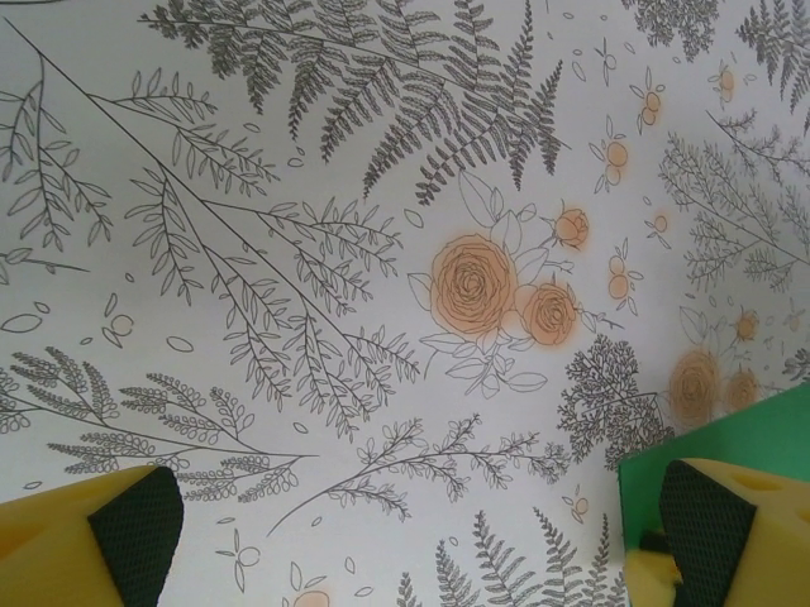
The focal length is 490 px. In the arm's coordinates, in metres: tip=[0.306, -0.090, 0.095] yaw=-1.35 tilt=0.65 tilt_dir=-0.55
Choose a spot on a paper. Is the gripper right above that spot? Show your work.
Paper: at (747, 436)
Where the gripper would land: (305, 407)
Gap right in the image ≈ 0.251 m
Gap up in the image ≈ -0.045 m
Image right, in the arm's axes = (cos(yaw), sin(yaw)) = (cos(-1.35), sin(-1.35)) = (0.219, -0.976)
Image up, in the arm's axes = (-sin(yaw), cos(yaw)) = (0.976, 0.219)
Move = gap right × image right + gap up × image up = 0.251 × (0.219, -0.976) + (-0.045) × (0.976, 0.219) = (0.011, -0.255) m
New position = tip + move = (0.306, -0.090) + (0.011, -0.255) = (0.317, -0.345) m
Length of the move = √(0.011² + (-0.255)²) = 0.255 m
Lined up (within 0.02 m)? 0.255 ≥ 0.02, so no
